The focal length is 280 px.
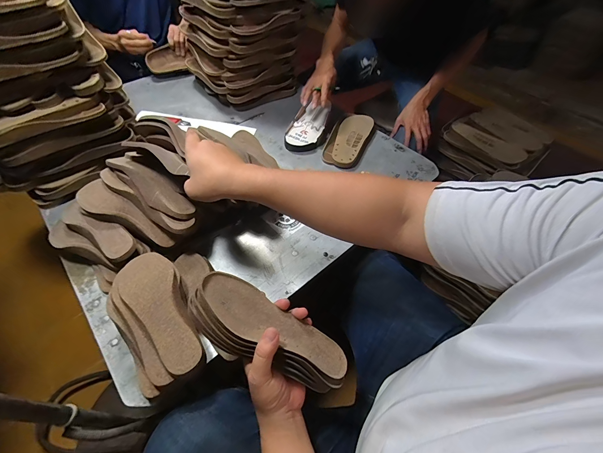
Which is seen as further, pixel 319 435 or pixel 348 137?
pixel 348 137

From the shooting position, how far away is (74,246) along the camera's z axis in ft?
1.862

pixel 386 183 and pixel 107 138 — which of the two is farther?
pixel 107 138

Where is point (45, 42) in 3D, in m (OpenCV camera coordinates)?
(-0.490, -0.351, 0.534)

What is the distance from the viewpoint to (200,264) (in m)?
0.554

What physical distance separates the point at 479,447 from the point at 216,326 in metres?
0.293

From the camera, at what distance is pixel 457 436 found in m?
0.233

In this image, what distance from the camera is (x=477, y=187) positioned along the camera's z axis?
0.310m

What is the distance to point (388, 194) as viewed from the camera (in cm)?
37.6

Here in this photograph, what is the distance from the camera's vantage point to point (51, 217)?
678 millimetres

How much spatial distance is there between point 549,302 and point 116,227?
659 mm

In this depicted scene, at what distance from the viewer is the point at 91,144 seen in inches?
25.94

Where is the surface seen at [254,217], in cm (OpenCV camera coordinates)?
(-11.4, -2.2, 68.2)

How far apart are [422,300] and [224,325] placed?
413mm

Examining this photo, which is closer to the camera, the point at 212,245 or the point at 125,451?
the point at 212,245

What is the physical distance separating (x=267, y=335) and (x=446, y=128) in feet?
3.314

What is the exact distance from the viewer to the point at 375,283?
2.024 feet

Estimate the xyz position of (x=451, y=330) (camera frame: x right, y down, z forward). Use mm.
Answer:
(282, 194, 526)

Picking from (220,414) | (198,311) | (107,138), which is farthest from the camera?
(107,138)

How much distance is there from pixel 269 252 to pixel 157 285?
0.777 feet

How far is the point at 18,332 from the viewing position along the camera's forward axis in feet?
3.050

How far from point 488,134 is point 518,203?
2.896 feet

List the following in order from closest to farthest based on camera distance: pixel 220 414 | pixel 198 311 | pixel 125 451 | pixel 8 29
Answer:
pixel 198 311 < pixel 220 414 < pixel 8 29 < pixel 125 451
